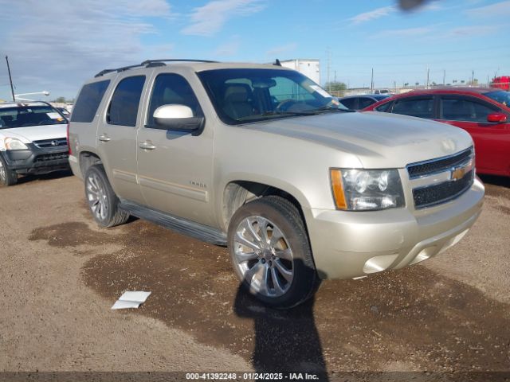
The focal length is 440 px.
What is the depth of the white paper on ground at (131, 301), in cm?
368.5
